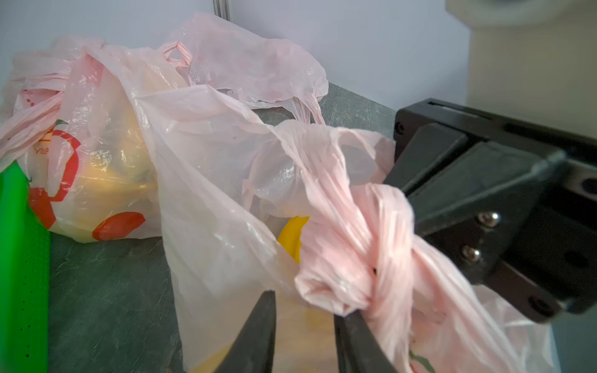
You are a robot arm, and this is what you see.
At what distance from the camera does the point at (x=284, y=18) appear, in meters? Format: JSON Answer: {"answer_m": 0.578}
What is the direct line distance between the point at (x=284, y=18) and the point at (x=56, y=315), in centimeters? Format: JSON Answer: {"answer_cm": 69.7}
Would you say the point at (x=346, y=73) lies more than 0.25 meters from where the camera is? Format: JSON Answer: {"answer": true}
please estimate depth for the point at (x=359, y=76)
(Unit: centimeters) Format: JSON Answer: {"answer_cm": 57.8}
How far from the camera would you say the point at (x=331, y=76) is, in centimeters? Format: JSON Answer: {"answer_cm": 61.5}
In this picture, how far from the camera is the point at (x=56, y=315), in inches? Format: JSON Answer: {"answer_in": 8.7}
